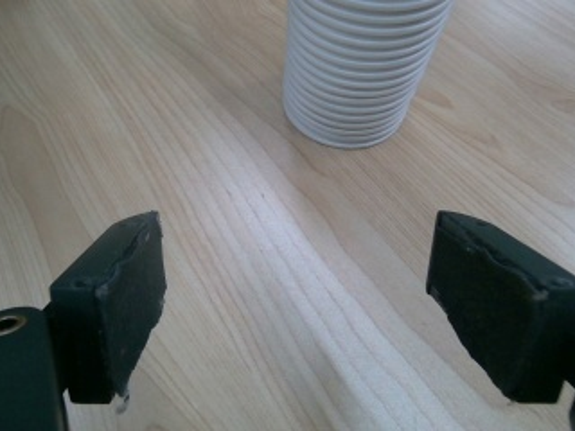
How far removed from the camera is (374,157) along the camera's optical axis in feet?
0.714

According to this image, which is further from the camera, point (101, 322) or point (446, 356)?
point (446, 356)

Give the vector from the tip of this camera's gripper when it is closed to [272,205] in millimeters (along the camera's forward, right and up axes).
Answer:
(86, -10, 11)

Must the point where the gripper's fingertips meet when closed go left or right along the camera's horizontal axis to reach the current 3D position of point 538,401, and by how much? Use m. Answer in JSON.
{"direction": "right", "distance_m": 0.044}

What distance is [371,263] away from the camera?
0.186 metres

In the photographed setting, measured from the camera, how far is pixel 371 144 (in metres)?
0.219

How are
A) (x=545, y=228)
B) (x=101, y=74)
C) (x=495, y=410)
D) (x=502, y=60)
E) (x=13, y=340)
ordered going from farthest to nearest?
(x=502, y=60) > (x=101, y=74) > (x=545, y=228) > (x=495, y=410) > (x=13, y=340)

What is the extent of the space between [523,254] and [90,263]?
0.083 m

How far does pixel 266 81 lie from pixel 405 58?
0.096 metres

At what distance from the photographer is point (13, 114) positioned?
0.223 m

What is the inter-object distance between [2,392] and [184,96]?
0.211 meters

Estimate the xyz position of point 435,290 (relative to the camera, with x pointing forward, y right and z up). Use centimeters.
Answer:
(9.9, 3.6, -1.8)

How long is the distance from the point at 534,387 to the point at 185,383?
0.125 m

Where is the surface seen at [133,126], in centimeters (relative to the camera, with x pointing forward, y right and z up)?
(22.1, -8.9, 5.2)

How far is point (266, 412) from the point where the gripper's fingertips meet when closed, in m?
0.082

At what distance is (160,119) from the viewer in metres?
0.225

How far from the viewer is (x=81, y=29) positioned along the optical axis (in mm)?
263

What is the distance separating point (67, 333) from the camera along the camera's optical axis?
2.54 inches

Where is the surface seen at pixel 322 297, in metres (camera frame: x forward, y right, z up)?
(0.176, 0.015, -0.037)

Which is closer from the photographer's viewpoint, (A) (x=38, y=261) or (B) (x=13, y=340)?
(B) (x=13, y=340)

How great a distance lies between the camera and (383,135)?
0.218 metres

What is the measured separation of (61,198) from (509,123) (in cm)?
25.3

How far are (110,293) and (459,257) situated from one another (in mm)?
72

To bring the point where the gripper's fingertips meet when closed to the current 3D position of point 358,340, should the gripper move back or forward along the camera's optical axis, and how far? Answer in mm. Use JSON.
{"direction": "forward", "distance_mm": 55}

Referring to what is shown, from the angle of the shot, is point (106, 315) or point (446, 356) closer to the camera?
point (106, 315)

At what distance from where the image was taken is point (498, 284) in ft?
0.250

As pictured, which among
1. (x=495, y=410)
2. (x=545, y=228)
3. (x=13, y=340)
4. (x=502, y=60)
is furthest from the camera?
(x=502, y=60)
